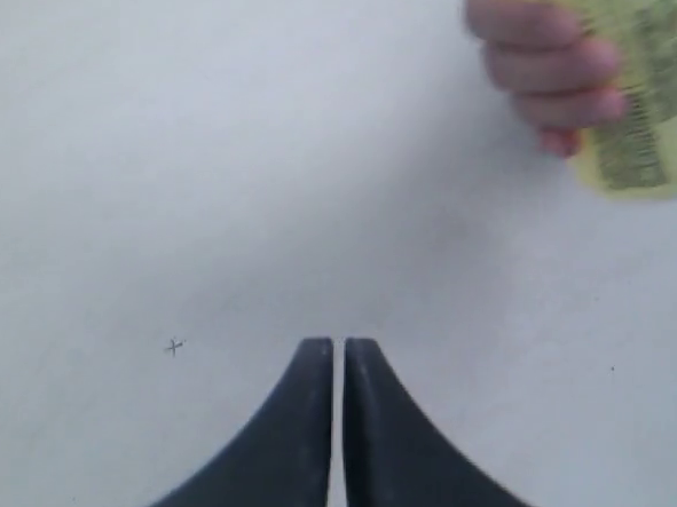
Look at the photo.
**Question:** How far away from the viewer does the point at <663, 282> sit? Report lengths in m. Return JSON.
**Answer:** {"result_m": 0.322}

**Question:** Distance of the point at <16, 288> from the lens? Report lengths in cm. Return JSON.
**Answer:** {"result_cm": 30.6}

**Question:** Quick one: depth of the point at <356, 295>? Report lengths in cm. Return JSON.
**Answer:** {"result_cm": 31.3}

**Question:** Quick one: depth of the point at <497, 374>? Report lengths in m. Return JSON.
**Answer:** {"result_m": 0.307}

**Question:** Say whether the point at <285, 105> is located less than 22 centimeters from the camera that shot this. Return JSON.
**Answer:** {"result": false}

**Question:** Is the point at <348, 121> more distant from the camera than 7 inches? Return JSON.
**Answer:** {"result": true}

